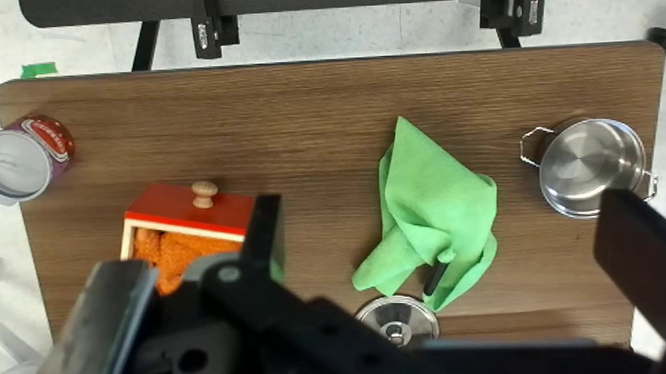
Camera distance of pixel [497, 90] in mm?
Answer: 542 millimetres
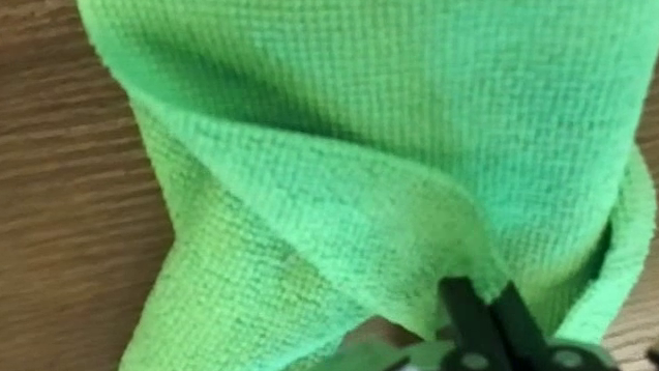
Camera distance of pixel [216, 104] in mm?
Answer: 158 millimetres
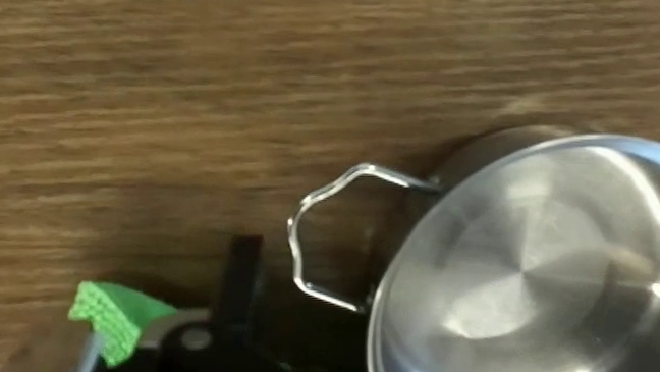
Camera distance of pixel [307, 359] in mm?
Answer: 213 millimetres
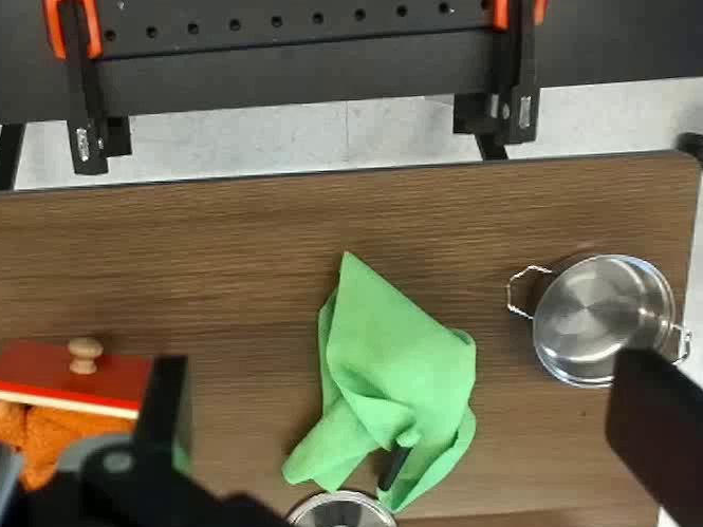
Camera distance of pixel [488, 325] in mm?
Answer: 587 millimetres
